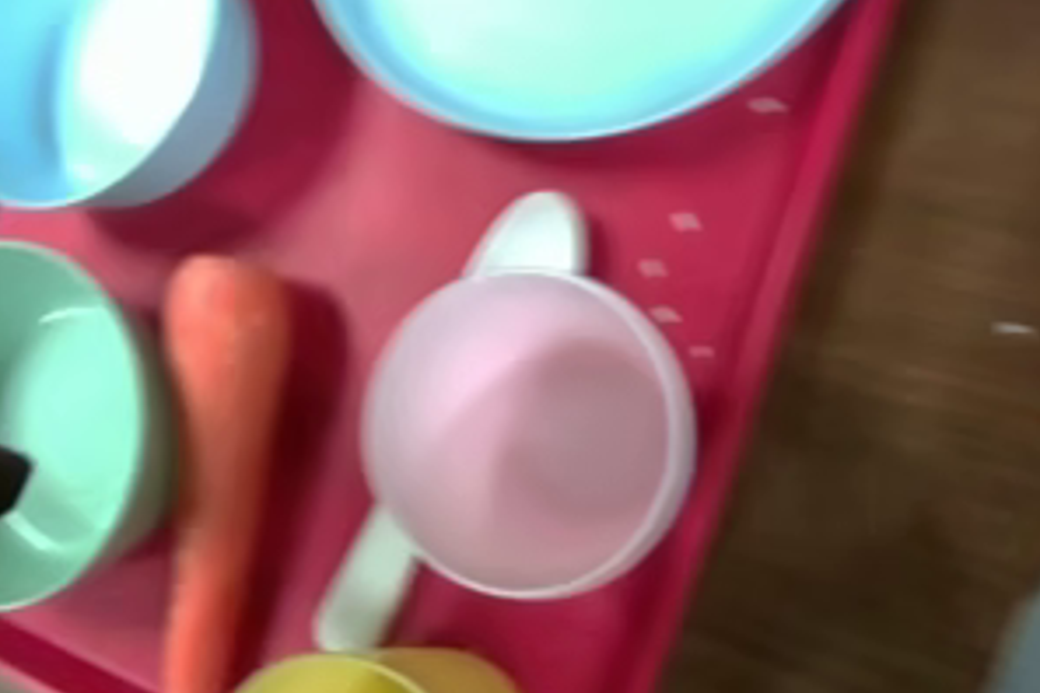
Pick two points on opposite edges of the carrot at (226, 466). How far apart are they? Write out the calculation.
Actual size ≈ 13.6 cm
Edges: (224, 684), (228, 261)
Size in the image = sqrt((228 - 224)^2 + (684 - 261)^2) = 423 px
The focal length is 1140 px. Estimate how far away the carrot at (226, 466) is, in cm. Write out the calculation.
Depth = focal length * actual size / size in the image = 1140 * 13.6 / 423 = 36.7 cm
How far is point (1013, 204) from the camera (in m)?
0.31
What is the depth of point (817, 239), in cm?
32.3
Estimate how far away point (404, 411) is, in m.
0.28
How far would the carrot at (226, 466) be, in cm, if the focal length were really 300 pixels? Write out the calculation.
Depth = focal length * actual size / size in the image = 300 * 13.6 / 423 = 9.6 cm
